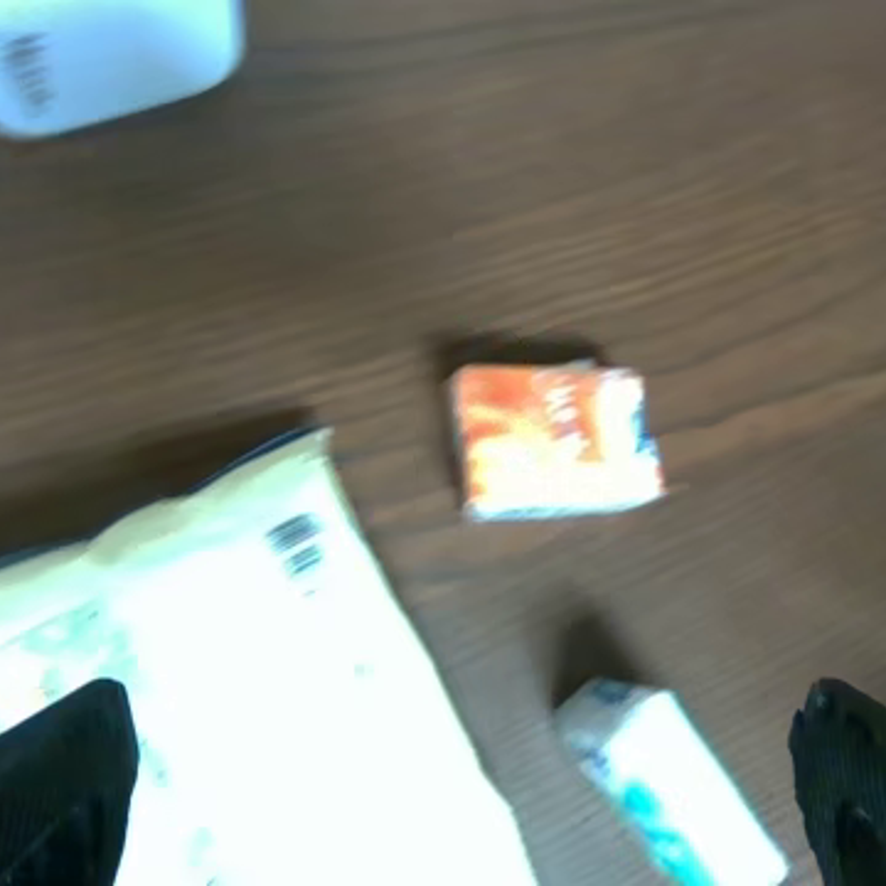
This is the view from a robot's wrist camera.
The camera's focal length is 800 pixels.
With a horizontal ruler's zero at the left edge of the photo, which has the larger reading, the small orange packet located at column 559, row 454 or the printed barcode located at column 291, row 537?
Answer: the small orange packet
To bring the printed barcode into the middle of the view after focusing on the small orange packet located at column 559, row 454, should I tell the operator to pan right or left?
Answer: left
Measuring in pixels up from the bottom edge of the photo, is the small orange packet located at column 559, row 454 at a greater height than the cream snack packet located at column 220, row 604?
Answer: yes
